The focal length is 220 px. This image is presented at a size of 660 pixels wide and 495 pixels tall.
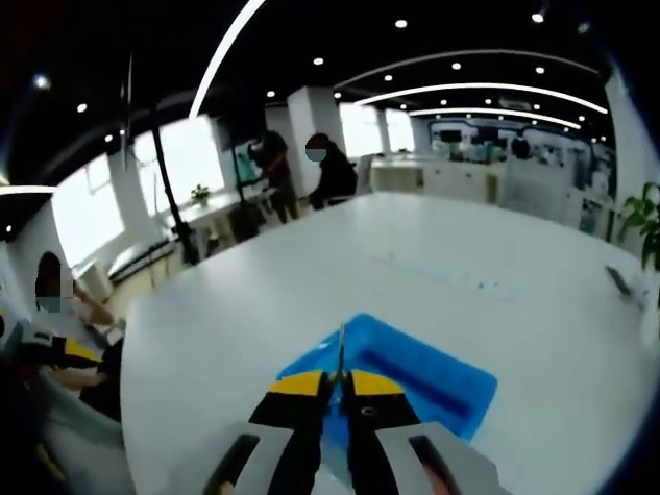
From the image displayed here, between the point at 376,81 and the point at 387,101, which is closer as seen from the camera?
the point at 376,81

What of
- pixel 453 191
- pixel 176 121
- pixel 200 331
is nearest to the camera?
pixel 200 331

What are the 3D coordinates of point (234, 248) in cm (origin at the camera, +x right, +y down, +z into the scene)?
(-32.0, 0.0, 69.1)

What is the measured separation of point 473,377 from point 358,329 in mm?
140

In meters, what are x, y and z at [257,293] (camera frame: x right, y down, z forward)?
(-0.146, 0.090, 0.418)

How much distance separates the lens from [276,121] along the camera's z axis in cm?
372.2

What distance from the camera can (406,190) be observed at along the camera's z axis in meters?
3.433

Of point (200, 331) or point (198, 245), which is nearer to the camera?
point (200, 331)

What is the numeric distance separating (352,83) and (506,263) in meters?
4.518

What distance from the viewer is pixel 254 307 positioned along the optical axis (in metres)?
0.377

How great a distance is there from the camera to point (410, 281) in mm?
372

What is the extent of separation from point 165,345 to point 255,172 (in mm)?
1536

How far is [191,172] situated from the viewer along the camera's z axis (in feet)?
10.223

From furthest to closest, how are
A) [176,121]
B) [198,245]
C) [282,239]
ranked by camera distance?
[176,121] → [198,245] → [282,239]

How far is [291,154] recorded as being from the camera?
13.043 ft

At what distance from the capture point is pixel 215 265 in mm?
594

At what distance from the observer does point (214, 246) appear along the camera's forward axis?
2056 mm

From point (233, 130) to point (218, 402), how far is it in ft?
5.651

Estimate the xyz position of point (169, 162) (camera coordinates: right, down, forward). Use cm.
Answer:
(-268.7, -148.5, 279.1)

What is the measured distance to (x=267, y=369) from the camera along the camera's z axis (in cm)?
24.6

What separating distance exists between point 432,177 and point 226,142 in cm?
218.2

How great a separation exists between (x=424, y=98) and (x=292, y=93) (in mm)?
3338

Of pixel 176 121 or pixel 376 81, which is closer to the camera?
pixel 176 121
